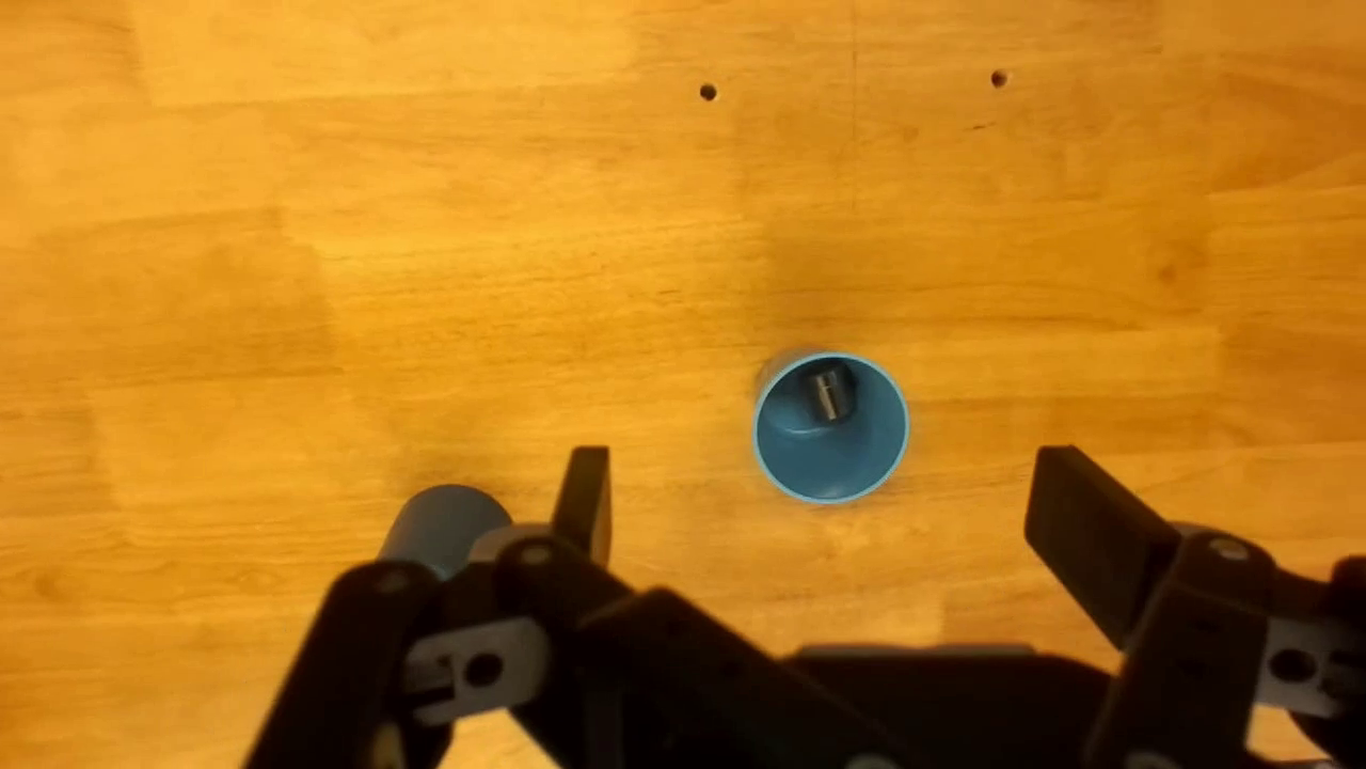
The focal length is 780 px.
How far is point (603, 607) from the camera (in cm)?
9.6
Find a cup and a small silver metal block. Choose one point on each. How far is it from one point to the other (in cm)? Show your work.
Cup: at (828, 465), depth ≈ 43.2 cm
Small silver metal block: at (832, 392), depth ≈ 44.9 cm
Gap in the image plane ≈ 4.0 cm
Depth gap = 44.9 - 43.2 = 1.7 cm
Distance = √(gap in the image plane² + depth gap²) = √(4.0² + 1.7²) = 4.3 cm
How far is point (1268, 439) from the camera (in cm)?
46.3
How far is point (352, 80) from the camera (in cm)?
42.4
